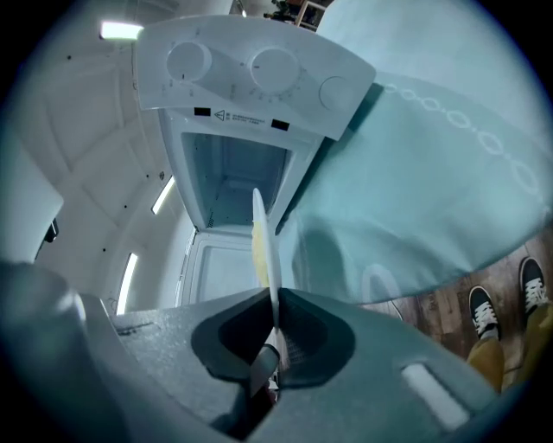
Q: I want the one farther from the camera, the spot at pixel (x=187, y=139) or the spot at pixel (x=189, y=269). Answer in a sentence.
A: For the spot at pixel (x=187, y=139) versus the spot at pixel (x=189, y=269), the deeper object is the spot at pixel (x=189, y=269).
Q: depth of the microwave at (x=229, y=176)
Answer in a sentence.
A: Measured from the camera, the microwave at (x=229, y=176) is 49 cm away.
